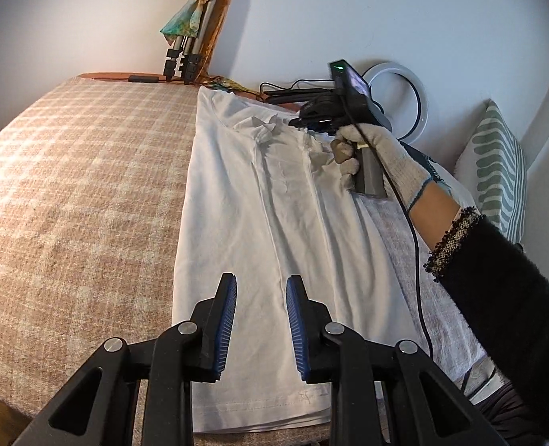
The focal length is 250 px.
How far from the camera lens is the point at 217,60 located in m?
0.484

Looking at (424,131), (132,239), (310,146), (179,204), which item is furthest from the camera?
(424,131)

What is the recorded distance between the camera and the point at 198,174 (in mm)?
264

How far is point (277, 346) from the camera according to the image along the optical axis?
171 mm

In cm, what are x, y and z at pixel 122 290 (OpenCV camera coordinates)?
(-11.8, 5.3, 16.1)

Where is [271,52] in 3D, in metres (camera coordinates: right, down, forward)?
(-0.002, -0.407, 0.489)

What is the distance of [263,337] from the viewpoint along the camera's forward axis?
0.571 ft

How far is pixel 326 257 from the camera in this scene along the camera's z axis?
0.804 ft

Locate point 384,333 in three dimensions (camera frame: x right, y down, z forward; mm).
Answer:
(105, 104, 200)

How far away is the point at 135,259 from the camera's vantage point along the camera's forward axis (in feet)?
0.597

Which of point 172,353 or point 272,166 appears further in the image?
point 272,166

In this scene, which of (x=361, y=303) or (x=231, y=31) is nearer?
(x=361, y=303)

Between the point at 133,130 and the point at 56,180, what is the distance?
0.138m

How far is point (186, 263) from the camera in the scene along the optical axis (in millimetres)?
192

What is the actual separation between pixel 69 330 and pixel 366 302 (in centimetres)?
25.8

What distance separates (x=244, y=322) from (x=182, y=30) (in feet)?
1.739

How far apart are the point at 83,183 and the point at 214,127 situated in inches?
8.24

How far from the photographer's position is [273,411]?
13.7cm

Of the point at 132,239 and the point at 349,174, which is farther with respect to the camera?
the point at 349,174

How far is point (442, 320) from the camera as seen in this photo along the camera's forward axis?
9.46 inches

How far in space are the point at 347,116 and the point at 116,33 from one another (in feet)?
1.856

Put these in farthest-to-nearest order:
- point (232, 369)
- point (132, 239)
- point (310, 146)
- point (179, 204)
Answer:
point (310, 146) → point (179, 204) → point (132, 239) → point (232, 369)

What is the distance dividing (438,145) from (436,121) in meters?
0.109
